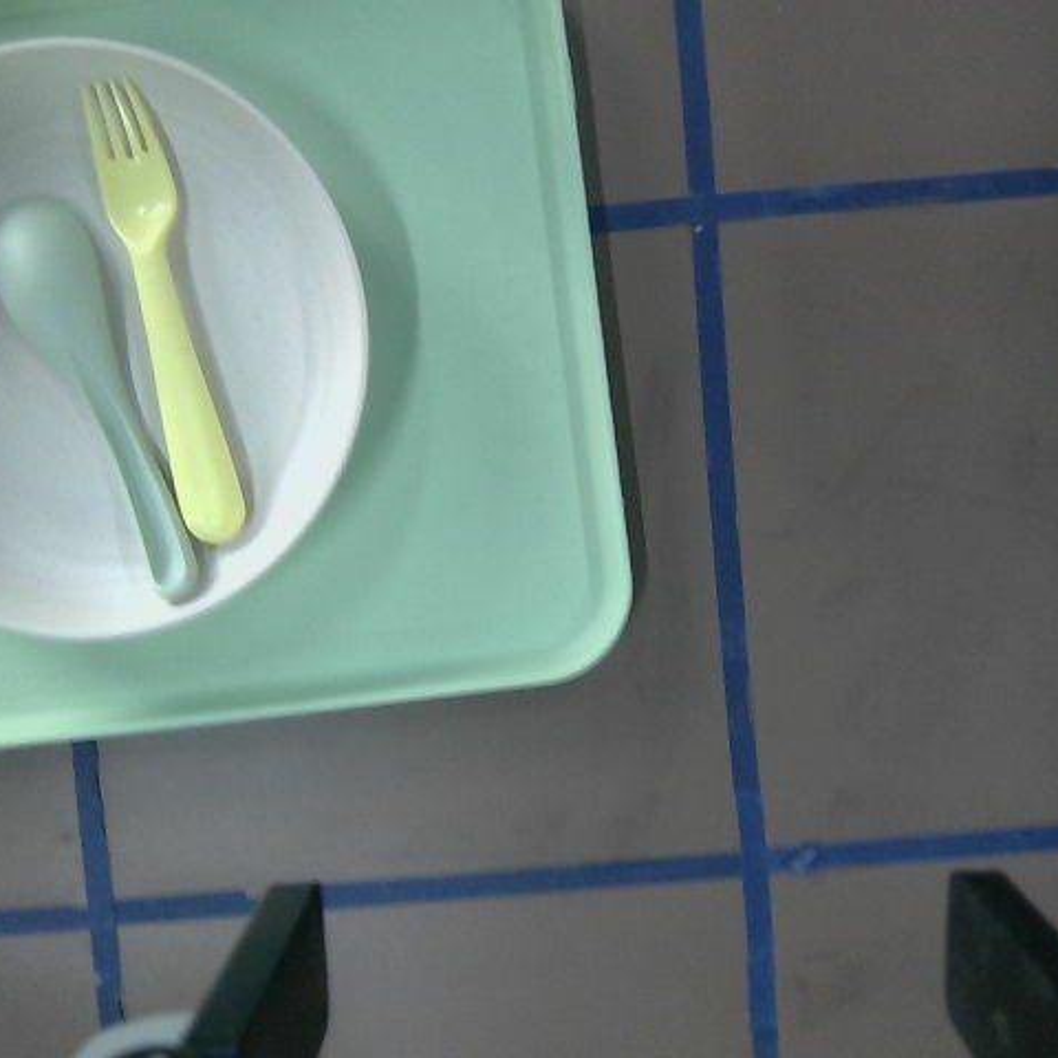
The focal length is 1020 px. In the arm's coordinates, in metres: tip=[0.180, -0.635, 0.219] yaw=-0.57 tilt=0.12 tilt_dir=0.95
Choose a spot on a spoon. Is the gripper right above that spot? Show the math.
Spoon: pixel (47, 270)
Going straight down, the gripper lands at: (589, 698)
Offset right in the image ≈ -0.183 m
Offset up in the image ≈ 0.154 m
Image right, in the arm's axes = (cos(yaw), sin(yaw)) = (cos(-0.57), sin(-0.57)) = (0.842, -0.540)
Image up, in the arm's axes = (-sin(yaw), cos(yaw)) = (0.540, 0.842)
Move = offset right * image right + offset up * image up = -0.183 * (0.842, -0.540) + 0.154 * (0.540, 0.842) = (-0.071, 0.228) m
Goal = tip + move = (0.180, -0.635) + (-0.071, 0.228) = (0.109, -0.407) m
Distance to move = sqrt((-0.071)^2 + 0.228^2) = 0.239 m
Lined up (within 0.02 m)? 0.239 >= 0.02, so no
